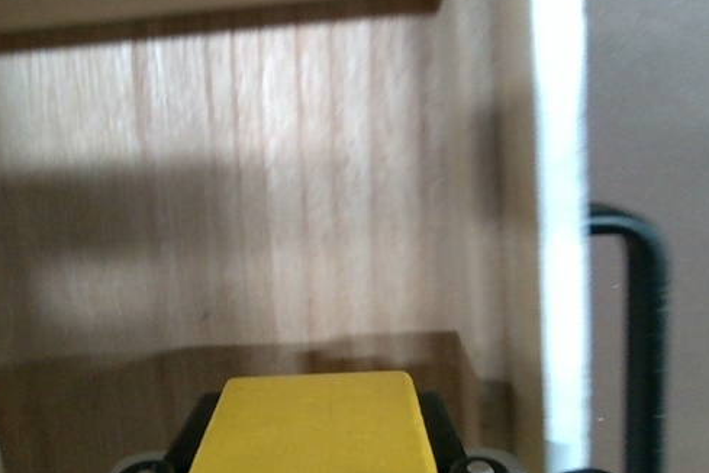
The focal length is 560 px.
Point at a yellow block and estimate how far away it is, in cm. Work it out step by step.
Position in the image: (315, 465)
Edge pixels: (193, 465), (434, 465)
Apparent span = 434 − 193 = 241 px
Physical span ≈ 4.8 cm
Depth = focal length × physical span ÷ apparent span = 560 × 4.8 ÷ 241 = 11.2 cm
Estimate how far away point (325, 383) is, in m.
0.140
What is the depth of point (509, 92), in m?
0.128
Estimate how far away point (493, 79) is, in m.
0.133
